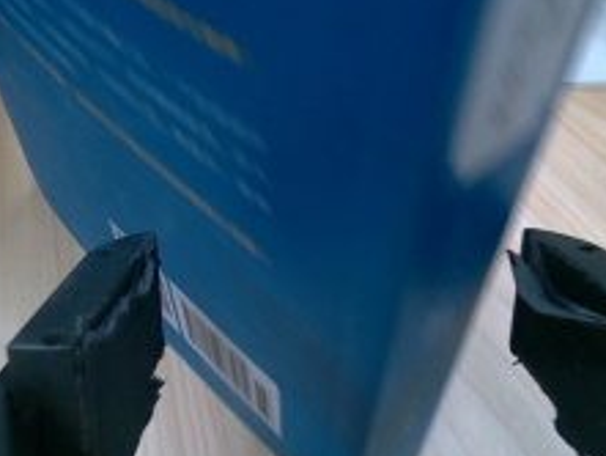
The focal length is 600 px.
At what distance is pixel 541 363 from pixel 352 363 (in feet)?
0.111

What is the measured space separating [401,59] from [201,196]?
63 millimetres

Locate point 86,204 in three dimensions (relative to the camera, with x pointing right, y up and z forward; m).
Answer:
(-0.069, 0.007, 0.187)

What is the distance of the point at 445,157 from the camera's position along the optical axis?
7.7cm

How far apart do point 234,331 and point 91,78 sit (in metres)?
0.068

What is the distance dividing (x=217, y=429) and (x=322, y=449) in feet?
0.136

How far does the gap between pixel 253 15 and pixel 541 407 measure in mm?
146

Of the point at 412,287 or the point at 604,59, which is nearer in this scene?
the point at 412,287

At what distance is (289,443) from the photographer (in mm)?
151

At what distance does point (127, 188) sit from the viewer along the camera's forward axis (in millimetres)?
152

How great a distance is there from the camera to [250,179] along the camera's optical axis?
0.106m

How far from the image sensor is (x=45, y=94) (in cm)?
16.7

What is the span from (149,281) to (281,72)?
36 mm

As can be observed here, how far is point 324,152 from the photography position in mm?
87

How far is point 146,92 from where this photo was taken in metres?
0.119

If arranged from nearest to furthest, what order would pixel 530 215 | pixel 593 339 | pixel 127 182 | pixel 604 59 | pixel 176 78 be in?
1. pixel 593 339
2. pixel 176 78
3. pixel 127 182
4. pixel 530 215
5. pixel 604 59

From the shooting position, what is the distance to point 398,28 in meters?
0.068

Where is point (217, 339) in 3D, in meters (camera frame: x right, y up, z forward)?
(-0.022, -0.028, 0.152)

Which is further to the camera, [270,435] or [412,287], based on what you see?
[270,435]

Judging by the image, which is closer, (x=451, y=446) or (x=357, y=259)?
(x=357, y=259)

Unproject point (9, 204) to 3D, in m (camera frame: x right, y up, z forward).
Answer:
(-0.112, 0.009, 0.224)

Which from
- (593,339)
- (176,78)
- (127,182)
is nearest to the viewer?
(593,339)

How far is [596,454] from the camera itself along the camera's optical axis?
0.081 meters
